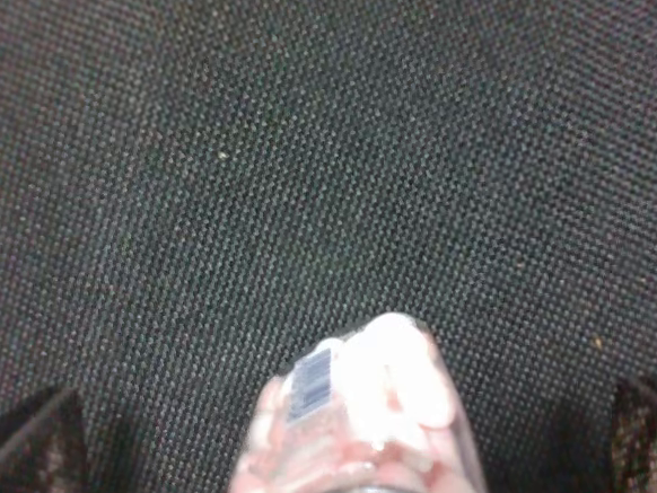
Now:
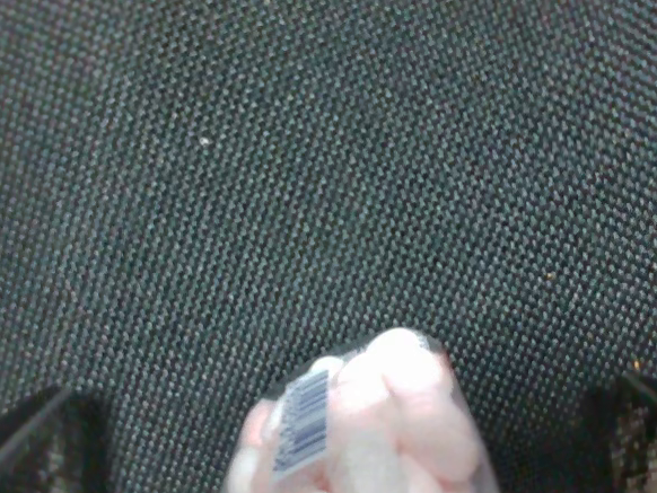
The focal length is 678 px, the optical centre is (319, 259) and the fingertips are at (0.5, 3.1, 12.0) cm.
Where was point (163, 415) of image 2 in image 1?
[187, 394]
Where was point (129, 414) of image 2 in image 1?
[158, 393]
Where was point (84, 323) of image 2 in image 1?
[119, 313]
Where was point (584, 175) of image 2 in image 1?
[545, 179]
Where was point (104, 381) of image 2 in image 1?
[137, 364]
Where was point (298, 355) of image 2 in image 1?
[305, 339]
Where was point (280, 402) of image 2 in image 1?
[290, 375]
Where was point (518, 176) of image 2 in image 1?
[489, 181]
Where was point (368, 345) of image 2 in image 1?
[365, 327]
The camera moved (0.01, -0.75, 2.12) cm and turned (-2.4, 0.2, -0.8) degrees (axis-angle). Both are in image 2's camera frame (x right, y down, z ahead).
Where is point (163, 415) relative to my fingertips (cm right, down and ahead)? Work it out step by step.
Same point in image 1: (187, 394)
Lens distortion: small
Without the rotation = (187, 394) rotated by (2.4, -0.2, 0.8) degrees = (184, 363)
Shift in y = 363 - 415 = -52 px
Pixels from centre = 363 - 259 = 104 px
Depth = (focal length · move down - pixels from centre · move ahead) / shift = (678 · (-0.75) - 104 · 2.12) / (-52) = (-508.5 - 220.48) / (-52) = -728.98 / (-52) = 14.0 cm
Right of the camera = (x - centre x) · depth / focal length = (163 - 319) · 14.0 / 678 = -3.2 cm
Down from the camera = (y - centre y) · depth / focal length = (415 - 259) · 14.0 / 678 = 3.2 cm
From the fingertips = (right, down, depth) - fingertips = (-3.2, 3.2, 14.0) - (0.5, 3.1, 12.0) = (-3.7, 0.1, 2.0) cm
Between the fingers? no
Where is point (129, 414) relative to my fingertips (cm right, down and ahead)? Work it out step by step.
Same point in image 1: (158, 393)
Lens distortion: small
Without the rotation = (158, 393) rotated by (2.4, -0.2, 0.8) degrees = (155, 362)
Shift in y = 362 - 414 = -52 px
Pixels from centre = 362 - 259 = 103 px
Depth = (focal length · move down - pixels from centre · move ahead) / shift = (678 · (-0.75) - 103 · 2.12) / (-52) = (-508.5 - 218.36) / (-52) = -726.86 / (-52) = 14.0 cm
Right of the camera = (x - centre x) · depth / focal length = (129 - 319) · 14.0 / 678 = -3.9 cm
Down from the camera = (y - centre y) · depth / focal length = (414 - 259) · 14.0 / 678 = 3.2 cm
From the fingertips = (right, down, depth) - fingertips = (-3.9, 3.2, 14.0) - (0.5, 3.1, 12.0) = (-4.4, 0.1, 2.0) cm
Between the fingers? no
